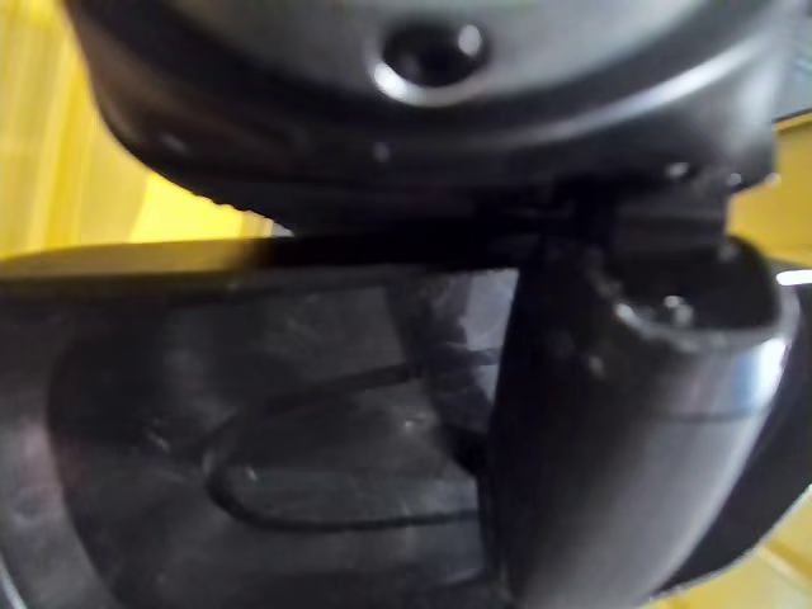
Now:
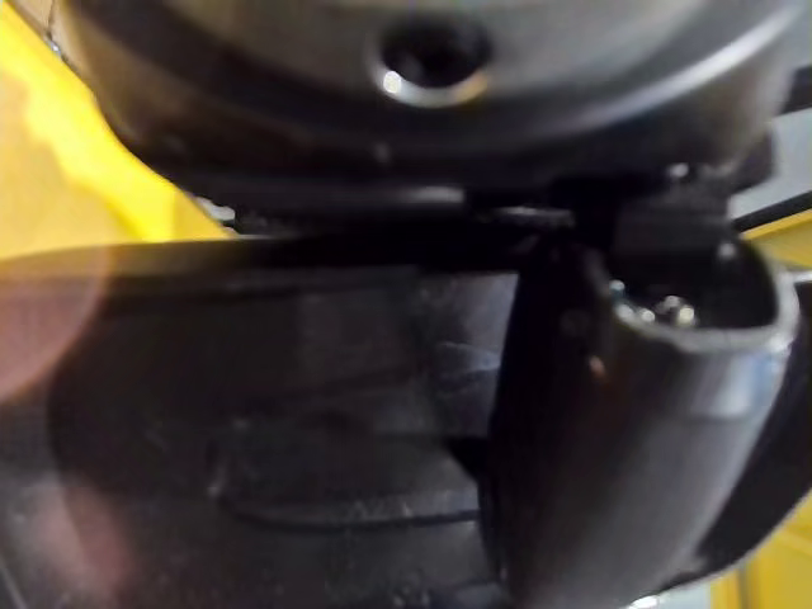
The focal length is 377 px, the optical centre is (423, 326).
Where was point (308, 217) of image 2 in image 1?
on the gripper
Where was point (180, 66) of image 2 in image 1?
on the gripper
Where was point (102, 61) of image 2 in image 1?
on the gripper
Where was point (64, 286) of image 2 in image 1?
moved
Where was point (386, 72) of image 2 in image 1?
moved
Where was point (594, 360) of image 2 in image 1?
on the gripper
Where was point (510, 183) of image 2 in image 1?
on the gripper
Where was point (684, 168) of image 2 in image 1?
on the gripper
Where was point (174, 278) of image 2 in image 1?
on the gripper
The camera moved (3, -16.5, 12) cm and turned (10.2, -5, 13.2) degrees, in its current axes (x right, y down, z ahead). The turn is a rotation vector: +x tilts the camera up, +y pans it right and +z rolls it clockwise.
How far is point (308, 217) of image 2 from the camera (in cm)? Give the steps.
In image 1: it moves with the camera, so can't triangulate
Depth ~ 6.0 cm
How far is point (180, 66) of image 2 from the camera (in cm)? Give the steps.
In image 1: it moves with the camera, so can't triangulate
Depth ~ 4.3 cm
